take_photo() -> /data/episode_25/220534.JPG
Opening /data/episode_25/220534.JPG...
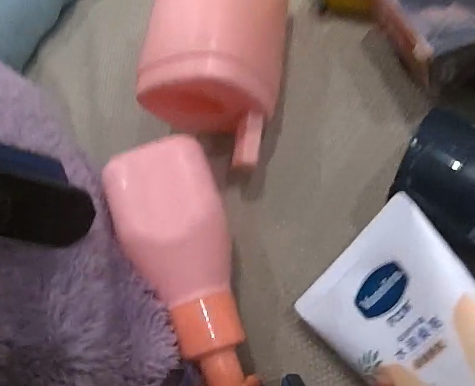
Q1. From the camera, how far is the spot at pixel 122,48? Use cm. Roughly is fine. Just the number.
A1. 24

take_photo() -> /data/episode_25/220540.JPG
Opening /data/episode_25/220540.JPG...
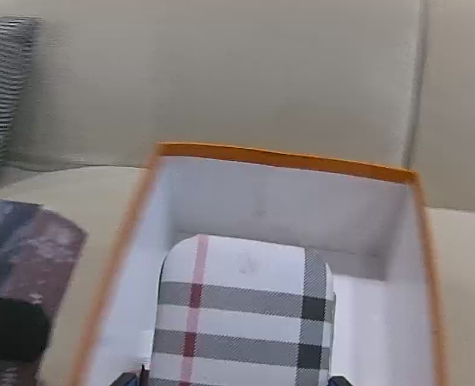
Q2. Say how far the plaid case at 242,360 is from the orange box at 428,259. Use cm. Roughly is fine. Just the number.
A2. 25

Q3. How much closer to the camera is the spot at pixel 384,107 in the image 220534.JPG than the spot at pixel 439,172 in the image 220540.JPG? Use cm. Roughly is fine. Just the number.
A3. 36

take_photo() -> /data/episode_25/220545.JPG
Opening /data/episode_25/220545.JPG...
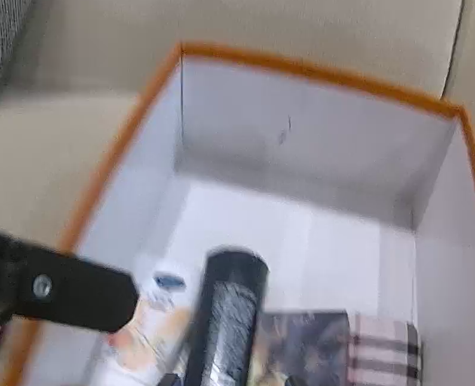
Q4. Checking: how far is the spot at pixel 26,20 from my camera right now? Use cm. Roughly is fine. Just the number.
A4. 48

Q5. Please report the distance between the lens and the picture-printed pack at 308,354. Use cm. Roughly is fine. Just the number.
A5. 25

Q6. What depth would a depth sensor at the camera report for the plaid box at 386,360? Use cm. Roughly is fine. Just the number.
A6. 26

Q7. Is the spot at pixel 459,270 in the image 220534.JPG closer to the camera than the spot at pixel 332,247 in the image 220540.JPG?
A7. Yes

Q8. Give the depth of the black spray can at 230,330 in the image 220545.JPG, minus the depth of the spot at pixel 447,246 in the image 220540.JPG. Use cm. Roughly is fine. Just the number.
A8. -21

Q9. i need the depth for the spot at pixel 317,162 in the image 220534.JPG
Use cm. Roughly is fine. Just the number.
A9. 17

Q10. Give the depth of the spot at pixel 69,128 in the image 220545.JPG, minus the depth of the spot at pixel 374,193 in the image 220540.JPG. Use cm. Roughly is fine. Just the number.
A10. 6

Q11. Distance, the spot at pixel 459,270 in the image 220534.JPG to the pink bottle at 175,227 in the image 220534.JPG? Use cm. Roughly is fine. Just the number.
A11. 9

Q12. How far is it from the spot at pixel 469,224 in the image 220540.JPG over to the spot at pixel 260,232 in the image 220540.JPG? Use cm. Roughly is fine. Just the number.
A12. 27

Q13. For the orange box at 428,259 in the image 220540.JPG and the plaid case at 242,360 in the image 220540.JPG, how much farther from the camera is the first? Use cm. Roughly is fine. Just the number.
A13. 20

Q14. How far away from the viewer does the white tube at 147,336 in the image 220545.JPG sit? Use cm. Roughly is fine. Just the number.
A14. 27

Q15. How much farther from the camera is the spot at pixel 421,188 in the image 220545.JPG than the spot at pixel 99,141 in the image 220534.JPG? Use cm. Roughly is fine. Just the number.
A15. 13

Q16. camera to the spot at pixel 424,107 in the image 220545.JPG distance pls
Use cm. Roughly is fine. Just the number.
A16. 29

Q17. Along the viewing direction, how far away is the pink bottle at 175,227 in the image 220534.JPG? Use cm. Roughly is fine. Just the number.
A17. 14

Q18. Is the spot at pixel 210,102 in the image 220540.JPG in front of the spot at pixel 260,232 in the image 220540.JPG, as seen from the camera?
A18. No

